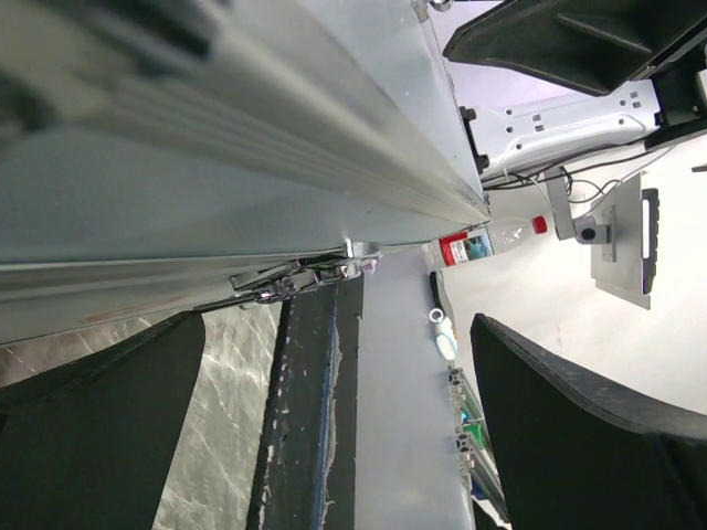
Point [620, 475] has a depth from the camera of 6.6 cm.
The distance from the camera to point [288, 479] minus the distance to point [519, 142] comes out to -15.4 cm.
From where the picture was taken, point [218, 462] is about 24.6 cm away.
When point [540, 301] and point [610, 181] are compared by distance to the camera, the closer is point [610, 181].
